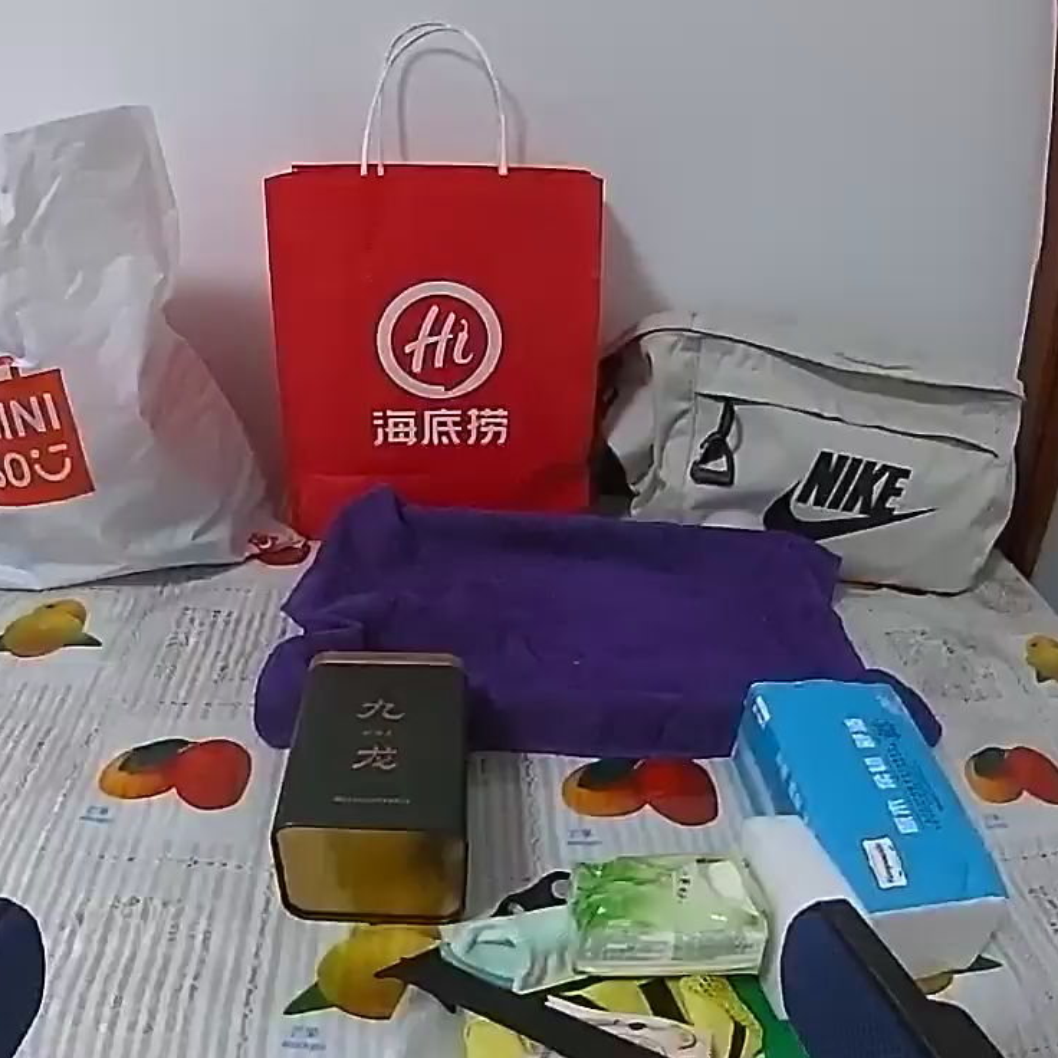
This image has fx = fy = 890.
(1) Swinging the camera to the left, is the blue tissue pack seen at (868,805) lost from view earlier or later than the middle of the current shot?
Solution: Earlier.
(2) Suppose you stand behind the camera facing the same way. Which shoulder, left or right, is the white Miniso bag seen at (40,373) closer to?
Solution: Left.
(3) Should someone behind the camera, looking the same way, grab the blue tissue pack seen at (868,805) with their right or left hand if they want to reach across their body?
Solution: Left.
